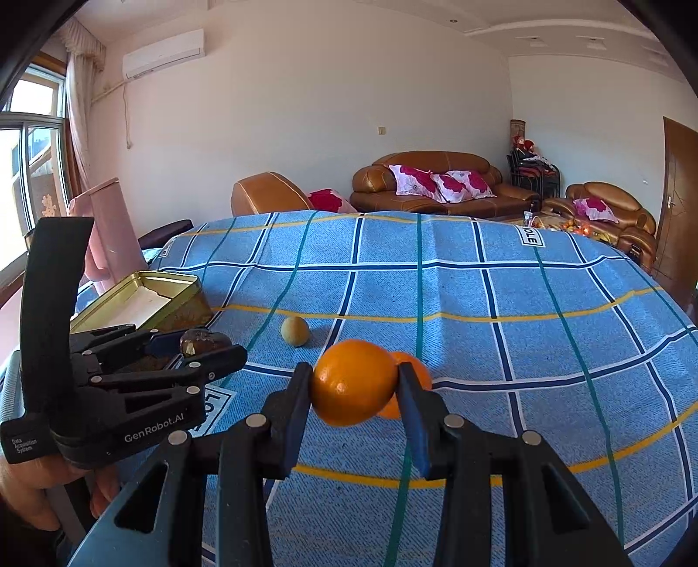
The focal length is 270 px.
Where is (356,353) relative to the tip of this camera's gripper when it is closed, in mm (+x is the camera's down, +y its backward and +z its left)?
(-15, 22, 0)

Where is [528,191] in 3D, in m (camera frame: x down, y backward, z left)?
(-1.372, -2.632, -2.207)

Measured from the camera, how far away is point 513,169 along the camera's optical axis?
2972 mm

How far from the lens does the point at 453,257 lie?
0.984 feet

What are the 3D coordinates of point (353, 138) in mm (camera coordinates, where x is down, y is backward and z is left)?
(-1662, -2383, -9)

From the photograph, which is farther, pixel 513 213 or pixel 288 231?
pixel 513 213

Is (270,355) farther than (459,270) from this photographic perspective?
No

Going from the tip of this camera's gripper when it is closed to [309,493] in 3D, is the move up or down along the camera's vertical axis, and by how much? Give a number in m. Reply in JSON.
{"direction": "down", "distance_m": 0.077}

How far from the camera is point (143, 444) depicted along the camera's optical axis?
0.08 meters

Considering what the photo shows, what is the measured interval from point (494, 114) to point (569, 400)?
4.35 metres

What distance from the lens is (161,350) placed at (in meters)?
0.16

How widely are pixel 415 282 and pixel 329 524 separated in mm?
247

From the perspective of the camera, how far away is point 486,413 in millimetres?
159

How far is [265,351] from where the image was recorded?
238 mm

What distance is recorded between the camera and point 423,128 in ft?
8.51

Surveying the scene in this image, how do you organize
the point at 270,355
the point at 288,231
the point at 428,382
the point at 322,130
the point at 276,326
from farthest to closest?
1. the point at 322,130
2. the point at 288,231
3. the point at 276,326
4. the point at 270,355
5. the point at 428,382

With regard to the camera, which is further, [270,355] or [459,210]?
[459,210]

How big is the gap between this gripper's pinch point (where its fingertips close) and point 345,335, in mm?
119

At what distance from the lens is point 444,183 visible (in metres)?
2.26

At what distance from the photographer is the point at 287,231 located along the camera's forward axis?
379 millimetres

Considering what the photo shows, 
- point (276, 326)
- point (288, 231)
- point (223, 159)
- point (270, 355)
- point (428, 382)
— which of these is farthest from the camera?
point (223, 159)

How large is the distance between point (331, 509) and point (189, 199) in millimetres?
2638

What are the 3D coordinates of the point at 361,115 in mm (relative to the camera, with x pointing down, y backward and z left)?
(-1906, -2290, -94)

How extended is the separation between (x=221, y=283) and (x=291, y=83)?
2.56 m

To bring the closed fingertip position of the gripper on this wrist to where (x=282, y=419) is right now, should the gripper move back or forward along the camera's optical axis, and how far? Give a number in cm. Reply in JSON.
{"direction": "back", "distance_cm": 5.3}

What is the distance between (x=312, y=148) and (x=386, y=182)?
0.80 metres

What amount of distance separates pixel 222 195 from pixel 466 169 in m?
2.65
